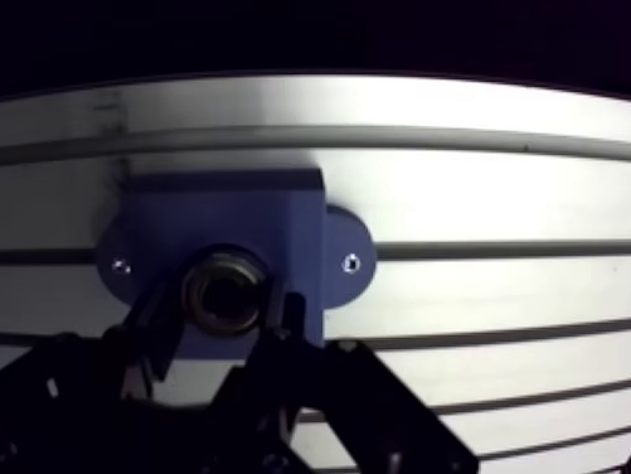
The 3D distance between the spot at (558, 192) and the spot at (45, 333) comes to twenty-six centimetres.
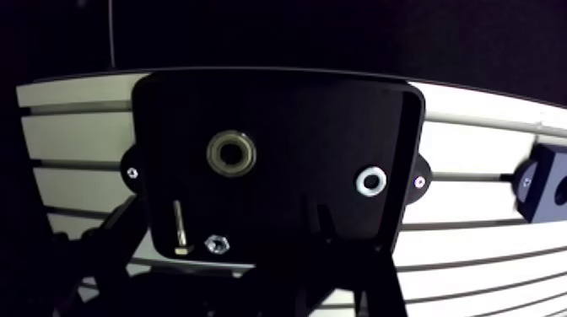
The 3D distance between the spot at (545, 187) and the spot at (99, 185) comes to forty centimetres.
